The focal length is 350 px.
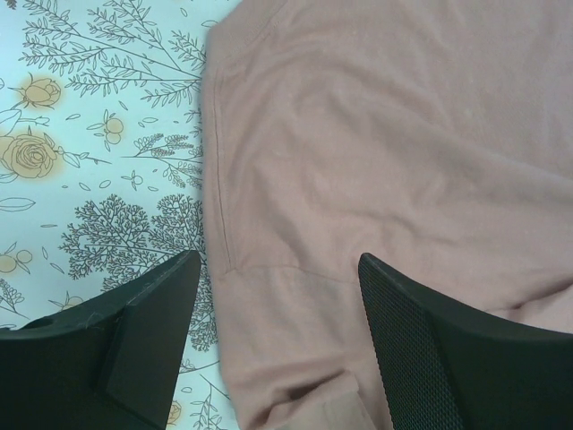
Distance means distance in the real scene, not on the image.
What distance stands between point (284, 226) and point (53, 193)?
14.9 cm

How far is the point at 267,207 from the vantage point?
9.67 inches

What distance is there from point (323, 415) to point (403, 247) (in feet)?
0.453

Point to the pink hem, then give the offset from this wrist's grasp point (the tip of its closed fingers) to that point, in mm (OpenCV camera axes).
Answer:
(304, 274), offset (20, 23, 104)

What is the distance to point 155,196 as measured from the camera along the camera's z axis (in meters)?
0.229

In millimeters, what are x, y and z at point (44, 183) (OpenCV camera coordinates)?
(-145, -22, 214)

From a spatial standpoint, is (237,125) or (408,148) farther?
(408,148)

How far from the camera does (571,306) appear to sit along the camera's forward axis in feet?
1.026

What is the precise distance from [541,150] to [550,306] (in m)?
0.137

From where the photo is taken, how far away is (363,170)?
10.26 inches

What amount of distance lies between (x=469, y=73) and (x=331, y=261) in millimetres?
188

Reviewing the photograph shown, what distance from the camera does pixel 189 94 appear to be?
231 millimetres

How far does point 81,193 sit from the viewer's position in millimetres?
219

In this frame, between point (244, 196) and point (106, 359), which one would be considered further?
point (244, 196)

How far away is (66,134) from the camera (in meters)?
0.215

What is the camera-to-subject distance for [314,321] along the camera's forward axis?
0.257m

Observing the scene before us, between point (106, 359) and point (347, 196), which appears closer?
point (106, 359)

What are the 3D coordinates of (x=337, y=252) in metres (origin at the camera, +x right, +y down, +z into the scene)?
(0.042, 0.025, 0.259)
